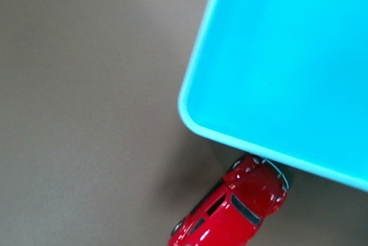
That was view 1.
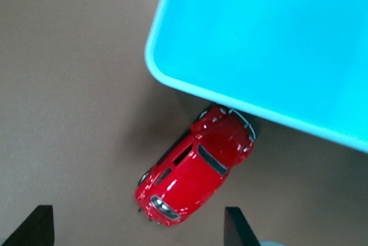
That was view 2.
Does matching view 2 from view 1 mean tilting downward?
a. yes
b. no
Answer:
a. yes
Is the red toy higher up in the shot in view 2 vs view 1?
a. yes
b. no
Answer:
a. yes
